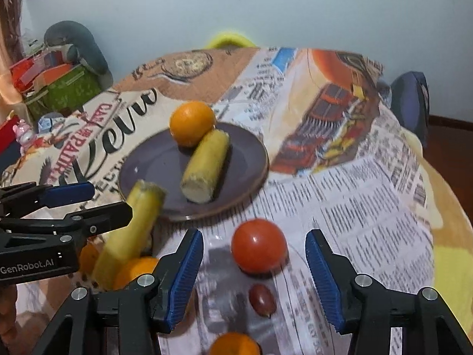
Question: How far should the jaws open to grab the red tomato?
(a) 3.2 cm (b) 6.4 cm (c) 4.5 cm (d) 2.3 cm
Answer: (c)

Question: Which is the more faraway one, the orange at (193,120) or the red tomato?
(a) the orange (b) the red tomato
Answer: (a)

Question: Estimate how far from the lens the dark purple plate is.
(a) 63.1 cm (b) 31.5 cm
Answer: (b)

